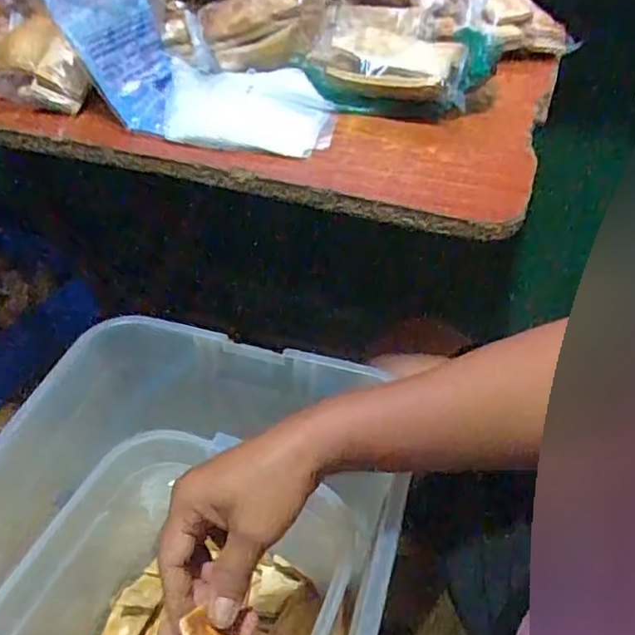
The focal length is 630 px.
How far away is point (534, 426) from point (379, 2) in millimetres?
409

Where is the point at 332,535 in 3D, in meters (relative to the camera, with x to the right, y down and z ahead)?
(0.014, 0.224, 0.638)

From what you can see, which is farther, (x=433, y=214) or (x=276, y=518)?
(x=433, y=214)

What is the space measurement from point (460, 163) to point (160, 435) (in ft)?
1.139

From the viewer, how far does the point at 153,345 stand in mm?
640

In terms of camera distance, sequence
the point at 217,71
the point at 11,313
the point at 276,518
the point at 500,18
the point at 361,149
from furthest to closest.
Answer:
the point at 11,313 > the point at 500,18 > the point at 217,71 > the point at 361,149 > the point at 276,518

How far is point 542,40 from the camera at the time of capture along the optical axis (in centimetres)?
63.4

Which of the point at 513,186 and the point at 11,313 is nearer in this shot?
the point at 513,186

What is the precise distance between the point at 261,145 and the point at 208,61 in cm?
11.3

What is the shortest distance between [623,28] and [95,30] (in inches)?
19.76

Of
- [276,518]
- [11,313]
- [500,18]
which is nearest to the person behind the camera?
[276,518]

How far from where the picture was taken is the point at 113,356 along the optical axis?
648 mm

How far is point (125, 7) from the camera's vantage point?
0.521 meters

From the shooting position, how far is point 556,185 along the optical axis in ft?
2.315

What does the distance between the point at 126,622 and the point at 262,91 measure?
50.1 cm

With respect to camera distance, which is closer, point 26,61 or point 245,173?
point 245,173

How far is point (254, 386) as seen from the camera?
64.6 cm

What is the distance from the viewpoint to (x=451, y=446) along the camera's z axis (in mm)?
376

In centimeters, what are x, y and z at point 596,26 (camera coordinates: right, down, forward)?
(27.1, -28.2, 65.1)

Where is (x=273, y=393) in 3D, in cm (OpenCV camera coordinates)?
(-4.6, 7.9, 64.3)

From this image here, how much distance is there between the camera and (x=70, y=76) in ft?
1.700

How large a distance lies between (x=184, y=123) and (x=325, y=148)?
110mm

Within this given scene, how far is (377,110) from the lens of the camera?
535 mm
